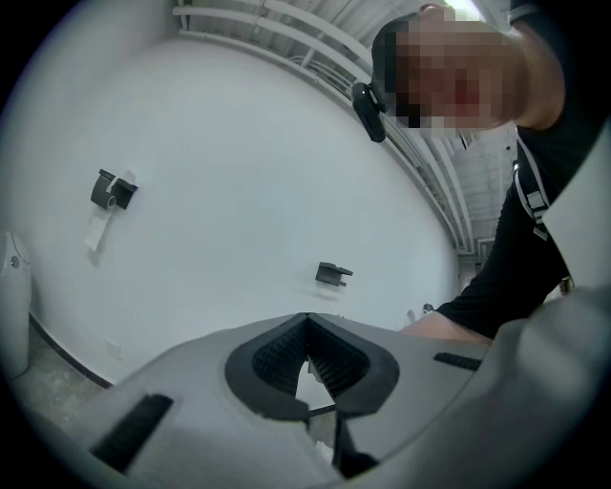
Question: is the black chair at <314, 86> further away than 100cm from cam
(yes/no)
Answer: I can't spot any black chair.

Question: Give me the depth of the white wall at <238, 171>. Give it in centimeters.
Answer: The white wall at <238, 171> sits about 60.2cm away.

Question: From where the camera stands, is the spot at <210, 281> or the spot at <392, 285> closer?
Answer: That would be the spot at <210, 281>.

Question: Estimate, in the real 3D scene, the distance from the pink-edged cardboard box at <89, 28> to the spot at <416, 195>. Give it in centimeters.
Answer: I can't tell, because I don't see any pink-edged cardboard box.

